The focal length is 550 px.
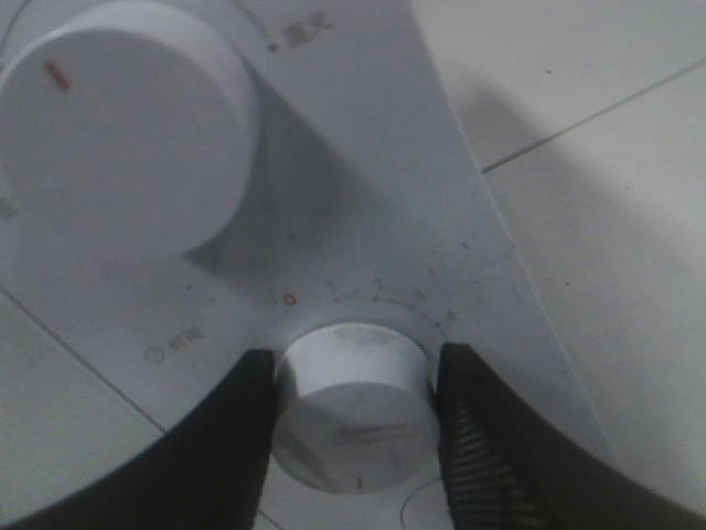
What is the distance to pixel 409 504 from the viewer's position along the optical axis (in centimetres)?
14.9

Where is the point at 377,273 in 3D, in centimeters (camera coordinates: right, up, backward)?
(0.5, -0.6, -11.7)

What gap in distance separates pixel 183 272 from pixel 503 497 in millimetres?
72

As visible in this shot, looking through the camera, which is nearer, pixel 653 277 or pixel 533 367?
pixel 533 367

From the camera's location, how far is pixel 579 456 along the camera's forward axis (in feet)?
0.25

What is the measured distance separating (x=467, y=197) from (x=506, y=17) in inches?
23.15

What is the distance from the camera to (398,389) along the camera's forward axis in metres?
0.11

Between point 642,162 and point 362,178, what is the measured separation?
268 millimetres

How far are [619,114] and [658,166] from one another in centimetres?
7.2

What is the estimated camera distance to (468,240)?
11.6 centimetres

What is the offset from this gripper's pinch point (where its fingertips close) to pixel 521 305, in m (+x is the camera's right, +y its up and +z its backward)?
(0.038, 0.017, -0.006)

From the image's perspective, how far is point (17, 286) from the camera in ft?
0.37

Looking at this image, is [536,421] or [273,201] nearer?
[536,421]

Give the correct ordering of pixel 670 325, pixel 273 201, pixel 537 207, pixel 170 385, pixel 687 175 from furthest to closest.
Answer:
pixel 537 207, pixel 687 175, pixel 670 325, pixel 170 385, pixel 273 201

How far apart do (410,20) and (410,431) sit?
3.06 inches

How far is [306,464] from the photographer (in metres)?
0.12

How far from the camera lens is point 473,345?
0.13 meters

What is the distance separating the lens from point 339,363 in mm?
111

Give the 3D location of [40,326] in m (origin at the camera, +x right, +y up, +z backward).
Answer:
(-0.066, -0.018, -0.117)

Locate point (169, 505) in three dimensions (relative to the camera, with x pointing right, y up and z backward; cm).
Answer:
(-2.1, -3.0, -6.4)

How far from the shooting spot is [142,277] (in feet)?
0.37

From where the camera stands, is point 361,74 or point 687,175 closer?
point 361,74

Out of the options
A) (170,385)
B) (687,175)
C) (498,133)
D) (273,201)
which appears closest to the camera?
(273,201)

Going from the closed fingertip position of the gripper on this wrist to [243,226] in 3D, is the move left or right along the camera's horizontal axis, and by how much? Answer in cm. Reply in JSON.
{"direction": "left", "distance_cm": 2.2}

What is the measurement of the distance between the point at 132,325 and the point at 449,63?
54.7 centimetres

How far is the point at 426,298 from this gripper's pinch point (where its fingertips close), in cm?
2.5

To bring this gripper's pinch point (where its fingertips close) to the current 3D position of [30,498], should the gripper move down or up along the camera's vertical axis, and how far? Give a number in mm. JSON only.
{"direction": "down", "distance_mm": 35}
